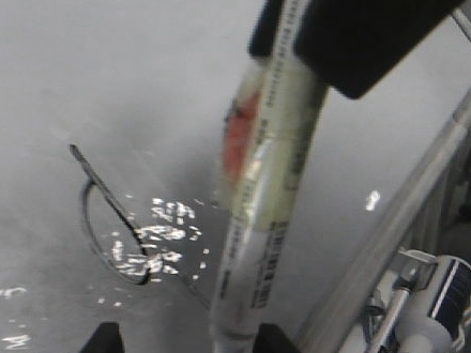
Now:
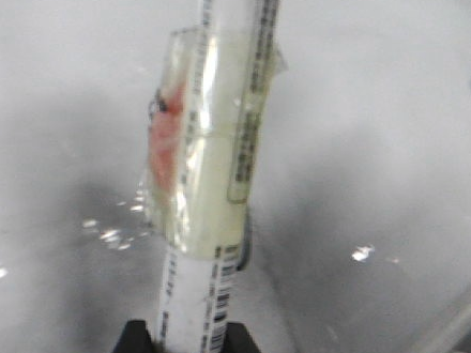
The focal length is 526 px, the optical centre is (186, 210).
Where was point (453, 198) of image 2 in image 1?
[343, 133]
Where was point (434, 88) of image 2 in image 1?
hidden
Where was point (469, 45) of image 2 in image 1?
out of view
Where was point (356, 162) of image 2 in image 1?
hidden
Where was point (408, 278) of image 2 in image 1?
[323, 218]
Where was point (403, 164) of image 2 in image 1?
hidden
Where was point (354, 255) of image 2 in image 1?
hidden
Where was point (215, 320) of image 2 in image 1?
moved
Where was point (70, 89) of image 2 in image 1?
out of view
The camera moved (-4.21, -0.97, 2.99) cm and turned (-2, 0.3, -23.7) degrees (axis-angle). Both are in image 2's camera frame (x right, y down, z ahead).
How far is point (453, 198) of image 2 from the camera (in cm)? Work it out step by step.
Same point in image 1: (343, 133)
Lens distortion: small
Without the rotation = (343, 133) rotated by (2, -0.3, 23.7) degrees = (362, 184)
Parallax in x = 362 - 453 = -91 px
Pixels from centre = 362 - 186 = 176 px
Depth = (focal length × move right - pixels from centre × move ahead) / parallax = (526 × (-4.21) - 176 × 2.99) / (-91) = (-2214.46 - 526.24) / (-91) = -2740.7 / (-91) = 30.1 cm
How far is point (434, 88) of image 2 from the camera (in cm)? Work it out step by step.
Same point in image 1: hidden, so can't triangulate
Depth ≈ 30.2 cm
